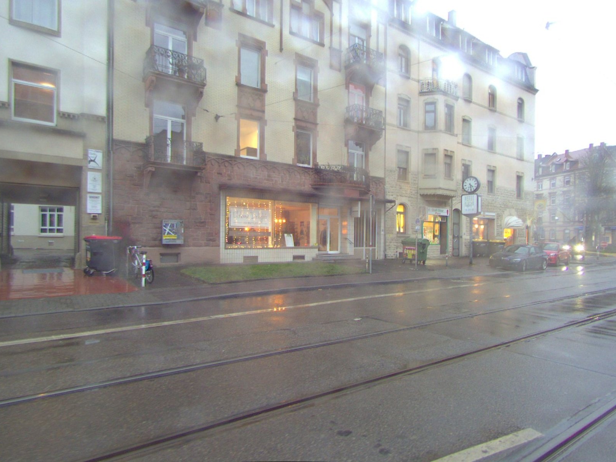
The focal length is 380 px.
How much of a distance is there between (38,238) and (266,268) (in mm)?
29145

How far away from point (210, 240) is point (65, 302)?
31.5ft

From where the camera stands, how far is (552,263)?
26.1m

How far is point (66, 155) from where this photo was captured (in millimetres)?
13871

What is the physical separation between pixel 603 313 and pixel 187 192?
1493cm

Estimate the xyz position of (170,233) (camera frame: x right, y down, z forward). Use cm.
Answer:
(-598, 12, 1621)

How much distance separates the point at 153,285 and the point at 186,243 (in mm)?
6633

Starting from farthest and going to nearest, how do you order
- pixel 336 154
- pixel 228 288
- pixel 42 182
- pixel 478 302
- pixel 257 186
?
pixel 336 154 → pixel 257 186 → pixel 42 182 → pixel 228 288 → pixel 478 302

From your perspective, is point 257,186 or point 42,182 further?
point 257,186

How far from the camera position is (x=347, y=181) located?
80.9 ft

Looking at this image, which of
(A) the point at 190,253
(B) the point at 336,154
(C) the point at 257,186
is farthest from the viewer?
(B) the point at 336,154

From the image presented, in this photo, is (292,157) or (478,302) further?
(292,157)

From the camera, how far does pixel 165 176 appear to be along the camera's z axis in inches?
646

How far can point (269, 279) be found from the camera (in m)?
12.3

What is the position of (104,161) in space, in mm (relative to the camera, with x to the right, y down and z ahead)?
(-8191, -2690, 14898)

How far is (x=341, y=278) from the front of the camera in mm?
13635

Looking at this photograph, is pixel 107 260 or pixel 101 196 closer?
pixel 107 260

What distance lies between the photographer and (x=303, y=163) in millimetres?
21136

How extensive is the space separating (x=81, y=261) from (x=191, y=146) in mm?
6554

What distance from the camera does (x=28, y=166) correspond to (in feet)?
45.6

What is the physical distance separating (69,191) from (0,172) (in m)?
4.62

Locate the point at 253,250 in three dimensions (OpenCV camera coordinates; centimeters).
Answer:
(-280, 95, 1904)

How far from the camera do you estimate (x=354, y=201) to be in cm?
2269
